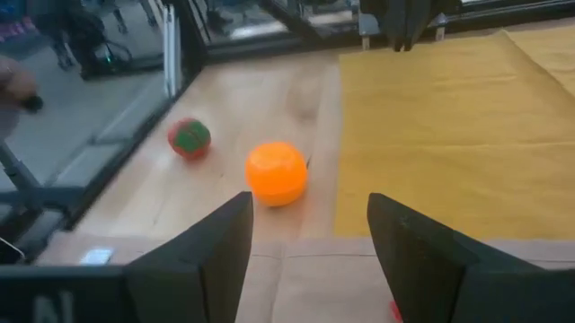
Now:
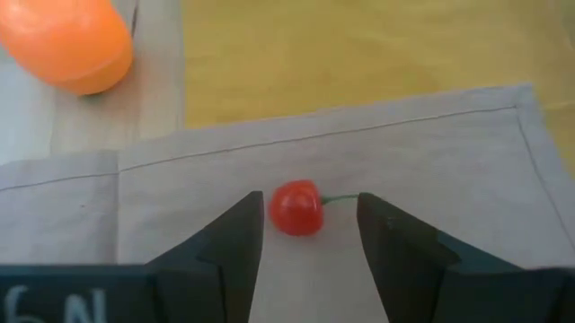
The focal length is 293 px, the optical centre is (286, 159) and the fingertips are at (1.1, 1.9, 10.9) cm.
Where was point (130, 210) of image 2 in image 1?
[287, 285]
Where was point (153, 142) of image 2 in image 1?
[309, 241]
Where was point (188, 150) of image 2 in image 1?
[332, 250]
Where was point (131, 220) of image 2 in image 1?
[286, 292]
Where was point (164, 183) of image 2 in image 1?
[313, 271]
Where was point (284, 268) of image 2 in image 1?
out of view
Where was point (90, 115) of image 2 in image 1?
[272, 218]
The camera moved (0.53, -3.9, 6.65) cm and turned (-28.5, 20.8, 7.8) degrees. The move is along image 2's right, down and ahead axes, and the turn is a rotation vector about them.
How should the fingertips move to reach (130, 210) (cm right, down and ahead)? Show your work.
Match in image 1: (287, 285)
Lens distortion: small
Corrected for the turn = (287, 285) rotated by (28.5, -20.8, -7.8) degrees = (186, 140)
Parallax in y = 140 - 210 = -70 px
Pixels from centre = 140 - 159 = -19 px
Depth = (focal length * move down - pixels from centre * move ahead) / parallax = (293 * (-3.9) - (-19) * 6.65) / (-70) = (-1142.7 - (-126.35)) / (-70) = -1016.35 / (-70) = 14.5 cm
Right of the camera = (x - centre x) * depth / focal length = (130 - 286) * 14.5 / 293 = -7.7 cm
Down from the camera = (y - centre y) * depth / focal length = (210 - 159) * 14.5 / 293 = 2.5 cm
From the fingertips = (right, down, depth) - fingertips = (-7.7, 2.5, 14.5) - (1.1, 1.9, 10.9) = (-8.8, 0.6, 3.6) cm
Between the fingers? no
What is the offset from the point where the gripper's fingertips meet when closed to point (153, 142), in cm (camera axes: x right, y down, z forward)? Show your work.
Match in image 1: (309, 241)
Lens distortion: small
Corrected for the turn = (309, 241) rotated by (28.5, -20.8, -7.8) degrees = (200, 95)
Parallax in x = 200 - 153 = 47 px
Pixels from centre = 200 - 286 = -86 px
Depth = (focal length * move right - pixels from centre * move ahead) / parallax = (293 * 0.53 - (-86) * 6.65) / 47 = (155.29 - (-571.9)) / 47 = 727.19 / 47 = 15.5 cm
Right of the camera = (x - centre x) * depth / focal length = (153 - 286) * 15.5 / 293 = -7.0 cm
Down from the camera = (y - centre y) * depth / focal length = (142 - 159) * 15.5 / 293 = -0.9 cm
From the fingertips = (right, down, depth) - fingertips = (-7.0, -0.9, 15.5) - (1.1, 1.9, 10.9) = (-8.1, -2.8, 4.6) cm
Between the fingers? no
